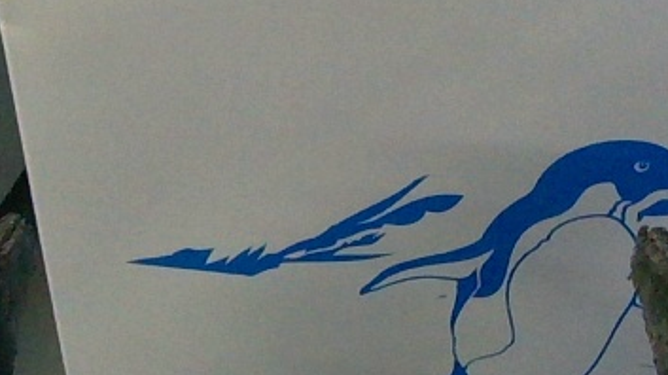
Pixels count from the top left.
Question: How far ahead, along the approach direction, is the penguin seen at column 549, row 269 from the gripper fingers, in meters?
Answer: 0.103m

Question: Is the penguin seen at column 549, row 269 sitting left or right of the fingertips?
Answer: right

